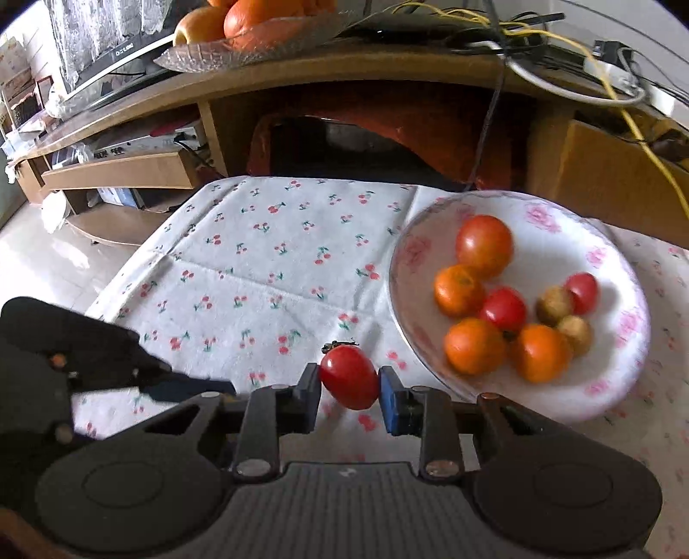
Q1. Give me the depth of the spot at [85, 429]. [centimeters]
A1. approx. 17.9cm

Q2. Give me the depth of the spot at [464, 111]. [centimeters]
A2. approx. 37.6cm

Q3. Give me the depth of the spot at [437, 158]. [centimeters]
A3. approx. 34.6cm

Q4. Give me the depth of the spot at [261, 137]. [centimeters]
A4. approx. 39.1cm

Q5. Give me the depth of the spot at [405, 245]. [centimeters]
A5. approx. 21.2cm

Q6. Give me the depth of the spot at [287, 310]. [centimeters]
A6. approx. 23.1cm

